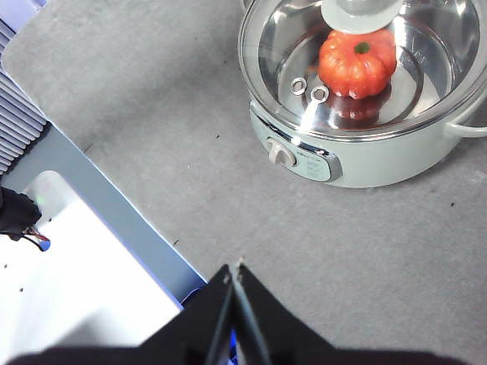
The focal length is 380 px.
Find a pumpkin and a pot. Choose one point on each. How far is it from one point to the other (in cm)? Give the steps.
Pumpkin: pixel (357, 63), depth ≈ 39.4 cm
Pot: pixel (442, 79), depth ≈ 42.1 cm
Gap in the image plane ≈ 10.4 cm
Depth gap = 42.1 − 39.4 = 2.7 cm
Distance = √(gap in the image plane² + depth gap²) = √(10.4² + 2.7²) = 10.7 cm
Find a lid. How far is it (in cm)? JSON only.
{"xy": [444, 58], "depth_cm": 41.4}
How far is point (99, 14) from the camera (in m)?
0.68
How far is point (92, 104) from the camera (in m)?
0.61
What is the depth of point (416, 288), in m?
0.40
